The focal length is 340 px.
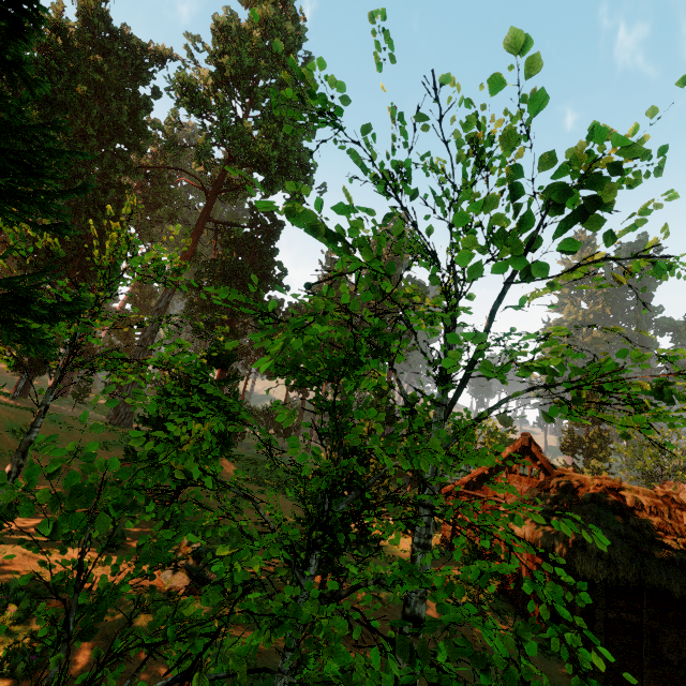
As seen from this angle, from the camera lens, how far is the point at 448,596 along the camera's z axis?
352cm

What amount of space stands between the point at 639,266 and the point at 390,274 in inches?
254

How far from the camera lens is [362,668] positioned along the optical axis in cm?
255

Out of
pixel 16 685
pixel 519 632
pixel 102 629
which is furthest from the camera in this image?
pixel 102 629

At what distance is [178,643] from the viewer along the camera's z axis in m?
3.47

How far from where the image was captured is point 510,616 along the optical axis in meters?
14.9

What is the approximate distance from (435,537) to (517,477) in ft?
24.0

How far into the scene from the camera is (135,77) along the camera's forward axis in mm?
35000

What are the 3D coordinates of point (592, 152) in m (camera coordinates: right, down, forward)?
(3.10, -2.36, 4.26)

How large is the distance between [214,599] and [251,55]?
48083 millimetres

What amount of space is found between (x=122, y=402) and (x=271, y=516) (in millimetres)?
30541

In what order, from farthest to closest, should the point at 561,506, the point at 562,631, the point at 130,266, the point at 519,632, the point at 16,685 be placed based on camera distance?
1. the point at 561,506
2. the point at 130,266
3. the point at 16,685
4. the point at 519,632
5. the point at 562,631

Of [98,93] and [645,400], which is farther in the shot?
[98,93]

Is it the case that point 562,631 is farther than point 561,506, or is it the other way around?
point 561,506

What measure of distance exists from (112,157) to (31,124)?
3514 cm

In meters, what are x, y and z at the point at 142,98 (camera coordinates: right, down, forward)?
(-20.89, -25.46, 35.66)

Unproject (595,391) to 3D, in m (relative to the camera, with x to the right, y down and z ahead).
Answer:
(4.44, 0.86, 6.04)

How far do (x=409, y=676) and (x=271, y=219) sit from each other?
47.5 m

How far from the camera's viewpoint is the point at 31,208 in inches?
234

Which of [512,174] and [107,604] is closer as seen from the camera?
[107,604]

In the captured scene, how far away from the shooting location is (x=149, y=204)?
50719 millimetres

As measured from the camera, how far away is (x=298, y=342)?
10.1ft

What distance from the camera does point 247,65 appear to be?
32.2 meters
